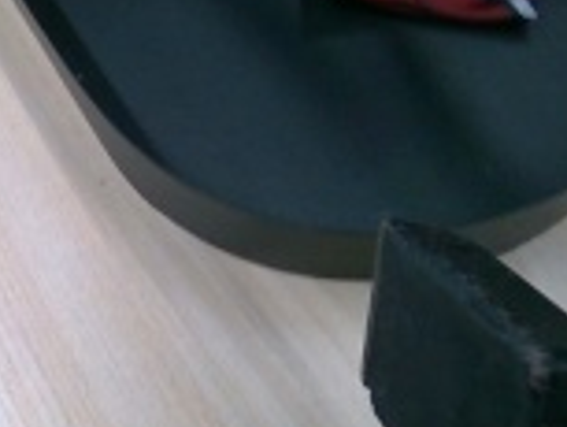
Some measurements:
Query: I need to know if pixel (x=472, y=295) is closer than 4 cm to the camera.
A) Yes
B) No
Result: B)
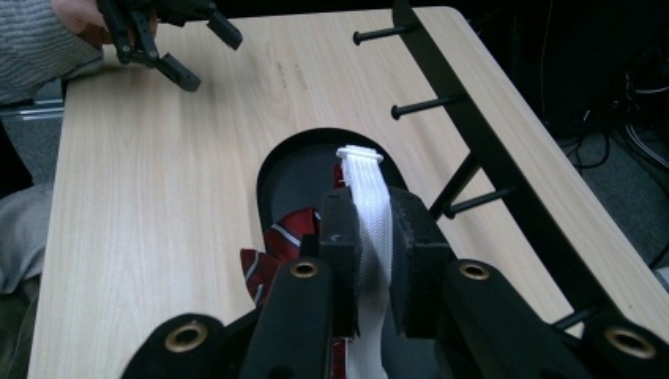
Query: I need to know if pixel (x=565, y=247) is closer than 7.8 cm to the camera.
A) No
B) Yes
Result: A)
